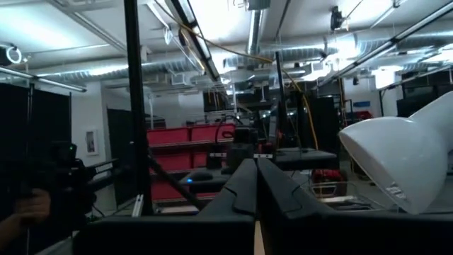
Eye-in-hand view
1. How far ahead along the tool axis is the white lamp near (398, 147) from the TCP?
That'd be 5.5 in.
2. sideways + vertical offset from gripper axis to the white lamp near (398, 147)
It's 7.2 in right and 2.2 in down.
